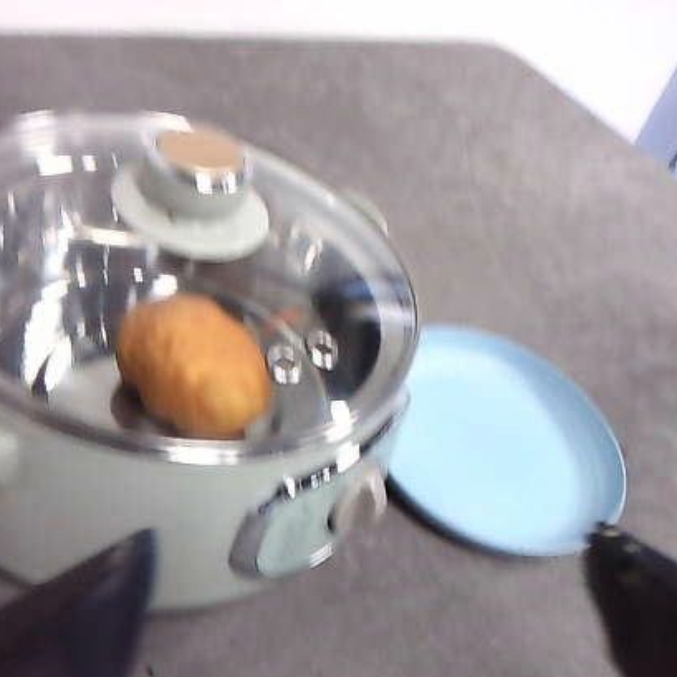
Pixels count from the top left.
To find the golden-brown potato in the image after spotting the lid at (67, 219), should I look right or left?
right

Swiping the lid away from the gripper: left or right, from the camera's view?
left

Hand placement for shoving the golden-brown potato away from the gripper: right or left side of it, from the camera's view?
right

